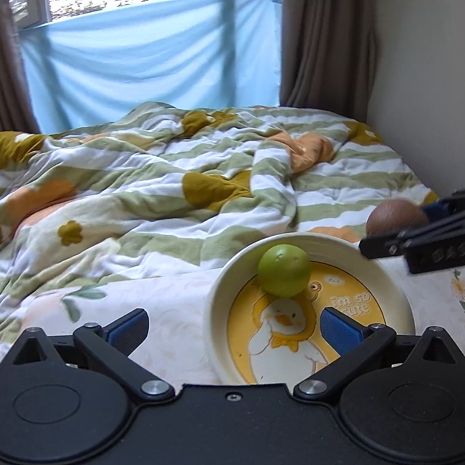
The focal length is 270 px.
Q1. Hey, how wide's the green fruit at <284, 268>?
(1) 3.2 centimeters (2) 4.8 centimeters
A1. (2)

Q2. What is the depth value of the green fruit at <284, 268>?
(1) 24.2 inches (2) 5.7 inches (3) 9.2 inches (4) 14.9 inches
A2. (3)

